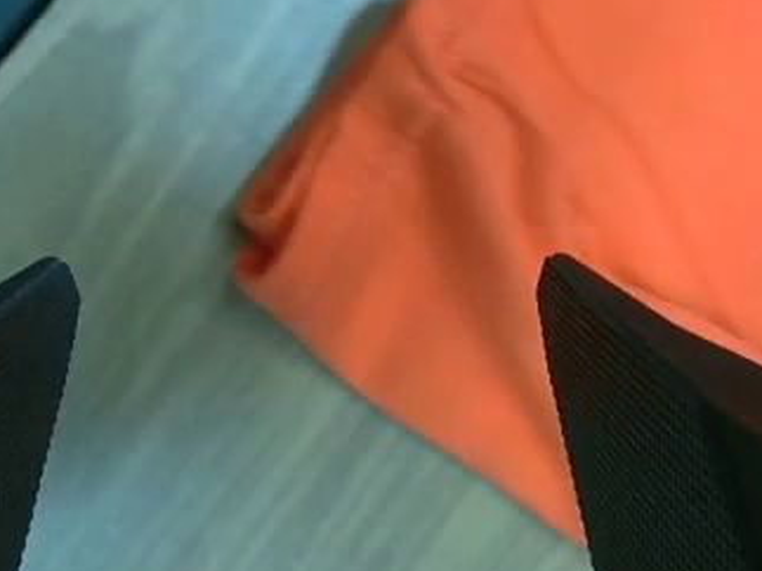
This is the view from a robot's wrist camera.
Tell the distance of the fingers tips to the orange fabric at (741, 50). 141 millimeters
